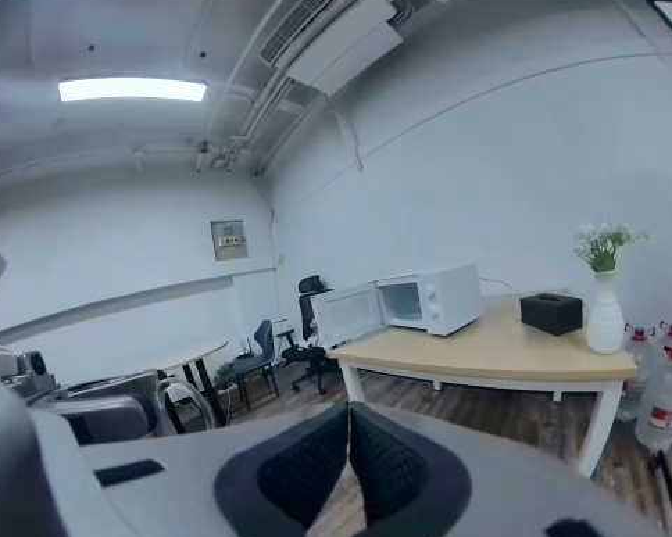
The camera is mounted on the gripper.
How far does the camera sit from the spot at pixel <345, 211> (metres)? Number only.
2.238
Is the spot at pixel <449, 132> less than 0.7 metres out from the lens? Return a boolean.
False
